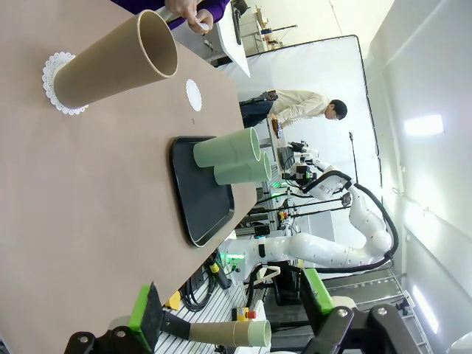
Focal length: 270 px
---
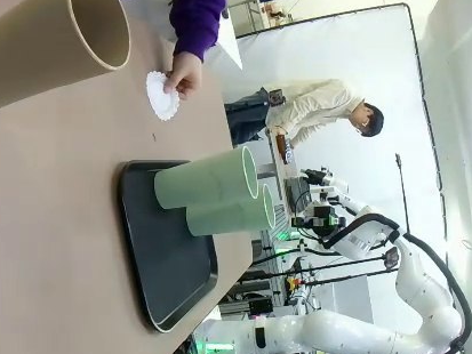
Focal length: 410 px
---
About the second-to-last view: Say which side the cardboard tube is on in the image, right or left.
left
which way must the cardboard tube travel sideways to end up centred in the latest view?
right
